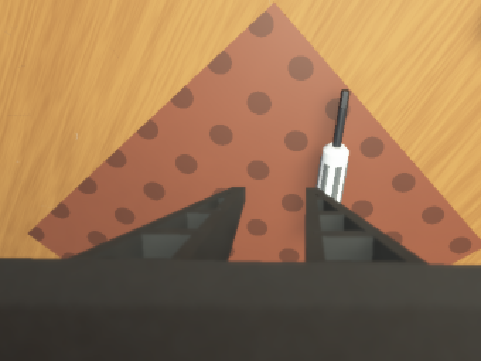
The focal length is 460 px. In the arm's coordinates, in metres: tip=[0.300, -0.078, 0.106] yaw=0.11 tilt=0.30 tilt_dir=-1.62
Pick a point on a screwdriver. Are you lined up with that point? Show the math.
Screwdriver: at (335, 156)
Where the gripper would land: (298, 75)
Error right in the picture ≈ 0.024 m
Error up in the picture ≈ -0.045 m
Picture right, in the arm's axes = (cos(yaw), sin(yaw)) = (cos(0.11), sin(0.11)) = (0.994, 0.110)
Picture up, in the arm's axes = (-sin(yaw), cos(yaw)) = (-0.110, 0.994)
Move = error right · picture right + error up · picture up = 0.024 · (0.994, 0.110) + (-0.045) · (-0.110, 0.994) = (0.029, -0.042) m
Target = tip + move = (0.300, -0.078) + (0.029, -0.042) = (0.329, -0.120) m
Distance to move = √(0.029² + (-0.042)²) = 0.051 m
Lined up (within 0.02 m)? 0.051 ≥ 0.02, so no
